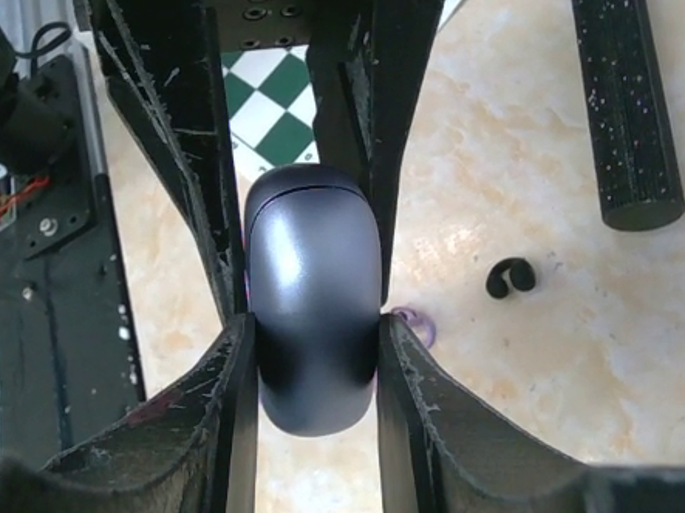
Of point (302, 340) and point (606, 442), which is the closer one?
point (302, 340)

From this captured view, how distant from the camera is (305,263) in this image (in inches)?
5.12

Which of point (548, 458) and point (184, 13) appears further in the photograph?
point (184, 13)

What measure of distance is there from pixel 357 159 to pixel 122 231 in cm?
38.4

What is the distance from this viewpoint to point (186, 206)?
0.542 ft

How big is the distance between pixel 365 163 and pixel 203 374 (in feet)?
0.217

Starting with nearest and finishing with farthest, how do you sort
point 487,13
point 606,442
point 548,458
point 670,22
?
point 548,458 < point 606,442 < point 670,22 < point 487,13

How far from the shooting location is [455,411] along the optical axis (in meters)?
0.092

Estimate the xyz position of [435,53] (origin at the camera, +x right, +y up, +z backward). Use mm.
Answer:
(62, 136, -442)

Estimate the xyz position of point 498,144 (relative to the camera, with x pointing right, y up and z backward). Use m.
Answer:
(0.093, 0.067, -0.399)

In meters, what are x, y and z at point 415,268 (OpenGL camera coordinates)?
(0.042, -0.006, -0.390)

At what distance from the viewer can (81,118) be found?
56.2 centimetres

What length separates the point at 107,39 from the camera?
0.515 ft

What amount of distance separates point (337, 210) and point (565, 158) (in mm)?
279

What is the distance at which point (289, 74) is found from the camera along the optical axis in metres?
0.486

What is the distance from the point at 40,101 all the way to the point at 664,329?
1.569 feet

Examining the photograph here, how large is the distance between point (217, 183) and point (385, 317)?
46 millimetres

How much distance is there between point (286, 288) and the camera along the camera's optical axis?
0.131m

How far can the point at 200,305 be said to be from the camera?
44.4 centimetres

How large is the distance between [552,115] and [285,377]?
307mm

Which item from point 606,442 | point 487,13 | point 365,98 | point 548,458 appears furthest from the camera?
point 487,13

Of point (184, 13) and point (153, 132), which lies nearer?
point (184, 13)

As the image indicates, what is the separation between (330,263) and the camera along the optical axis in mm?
130
